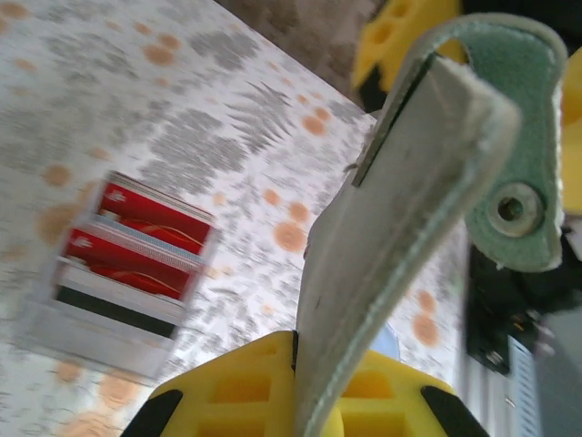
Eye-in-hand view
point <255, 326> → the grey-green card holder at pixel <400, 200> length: 312 millimeters
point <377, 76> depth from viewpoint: 153 millimeters
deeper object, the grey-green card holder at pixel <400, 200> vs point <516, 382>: point <516, 382>
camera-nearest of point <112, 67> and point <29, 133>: point <29, 133>
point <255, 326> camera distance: 338 millimeters
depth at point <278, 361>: 73 millimeters
